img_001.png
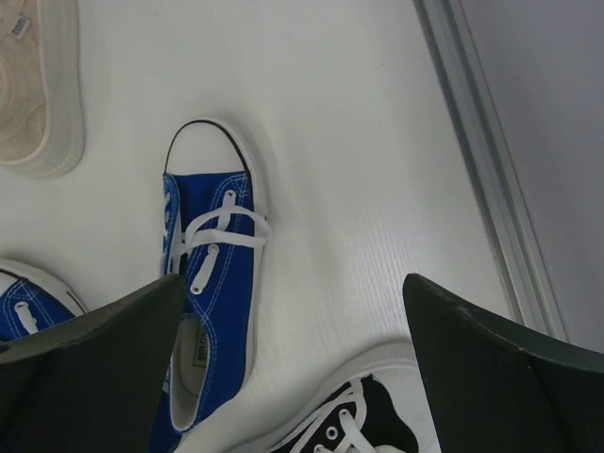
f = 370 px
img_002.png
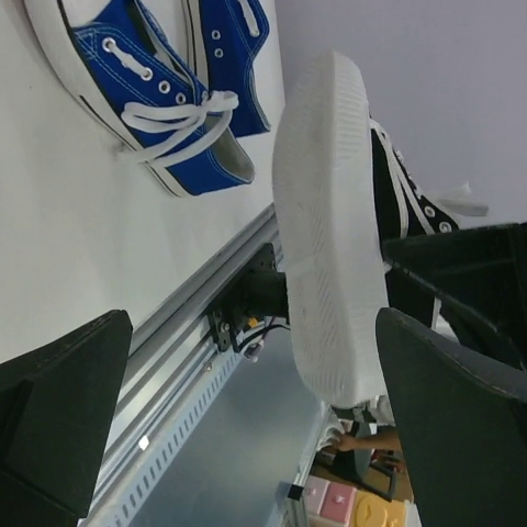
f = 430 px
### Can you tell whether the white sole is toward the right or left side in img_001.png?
left

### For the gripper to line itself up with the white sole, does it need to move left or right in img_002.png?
left

